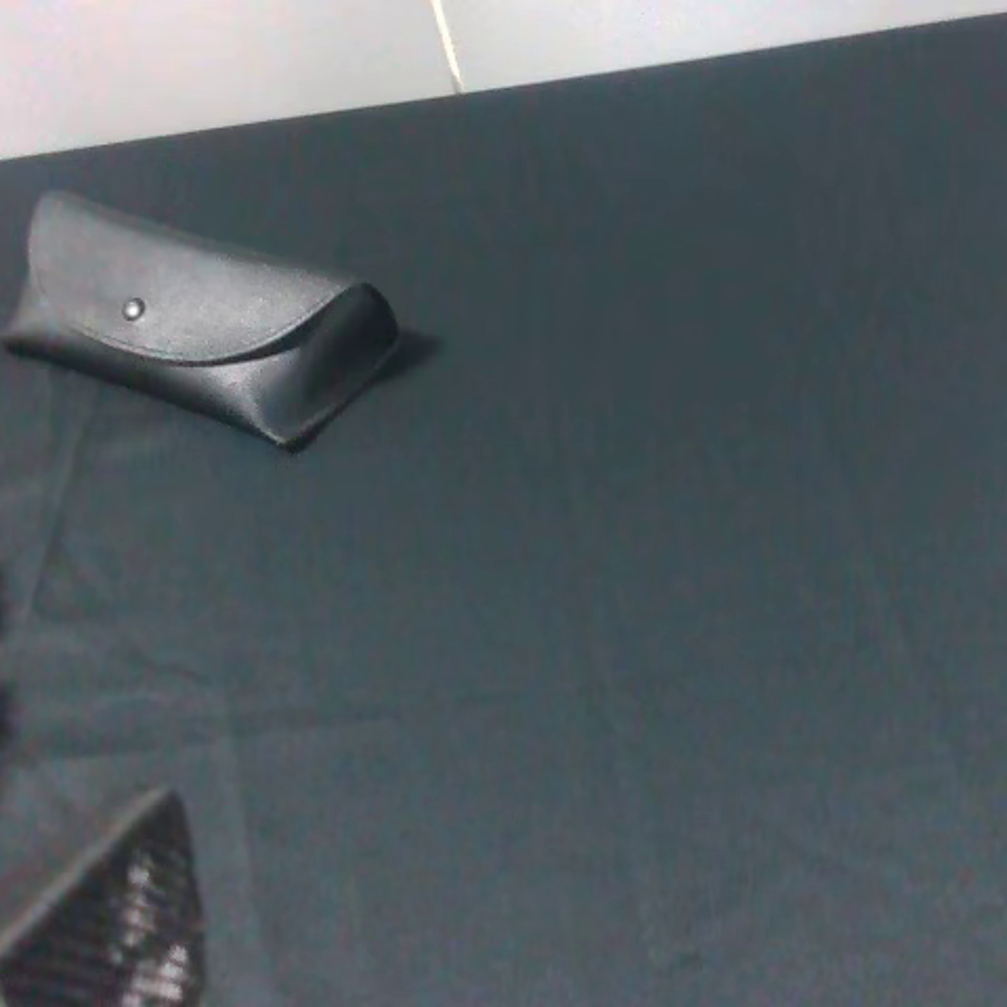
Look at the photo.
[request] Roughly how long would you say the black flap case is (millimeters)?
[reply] 154
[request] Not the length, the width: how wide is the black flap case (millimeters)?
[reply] 63
